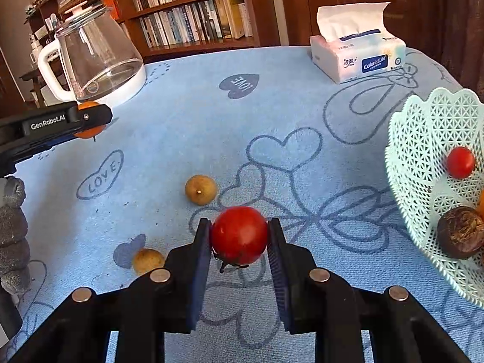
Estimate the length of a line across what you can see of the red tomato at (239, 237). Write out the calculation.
True size ≈ 2.7 cm
Edges: (239, 205), (239, 265)
Size in pixels = 265 - 205 = 60 px
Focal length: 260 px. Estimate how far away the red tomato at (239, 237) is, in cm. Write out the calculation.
Depth = focal length * true size / size in pixels = 260 * 2.7 / 60 = 11.7 cm
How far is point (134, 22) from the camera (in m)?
1.35
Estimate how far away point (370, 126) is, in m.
0.25
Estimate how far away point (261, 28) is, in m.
1.06
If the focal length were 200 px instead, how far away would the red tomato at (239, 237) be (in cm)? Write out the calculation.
Depth = focal length * true size / size in pixels = 200 * 2.7 / 60 = 9.0 cm
